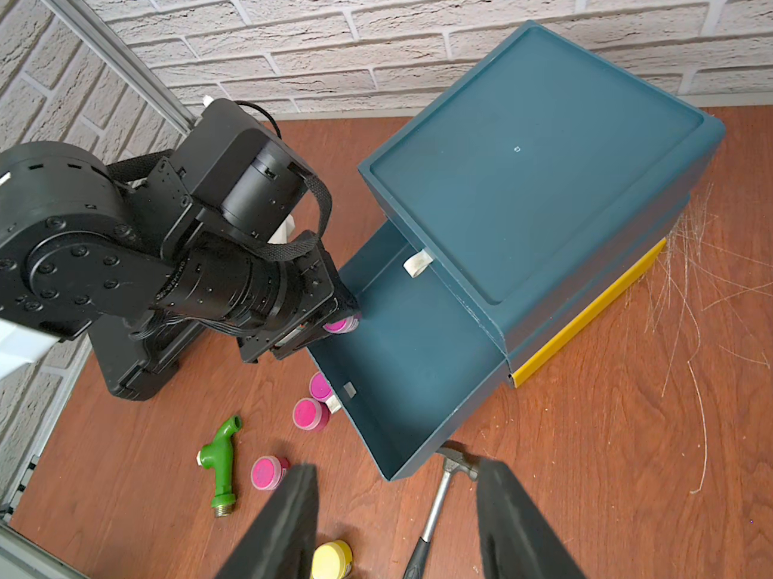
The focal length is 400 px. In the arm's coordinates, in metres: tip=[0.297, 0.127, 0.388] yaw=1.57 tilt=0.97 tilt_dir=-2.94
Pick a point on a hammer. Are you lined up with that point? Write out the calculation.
Hammer: pixel (456, 463)
Where the gripper would land if lowered vertically: (502, 483)
Offset right in the image: about -0.044 m
Offset up in the image: about 0.017 m
Image right, in the arm's axes = (cos(yaw), sin(yaw)) = (cos(1.57), sin(1.57)) = (0.001, 1.000)
Image up, in the arm's axes = (-sin(yaw), cos(yaw)) = (-1.000, 0.001)
Move = offset right * image right + offset up * image up = -0.044 * (0.001, 1.000) + 0.017 * (-1.000, 0.001) = (-0.017, -0.044) m
New position = tip + move = (0.297, 0.127) + (-0.017, -0.044) = (0.280, 0.083) m
Distance to move = sqrt((-0.017)^2 + (-0.044)^2) = 0.047 m
Lined up (within 0.02 m)? 0.047 >= 0.02, so no
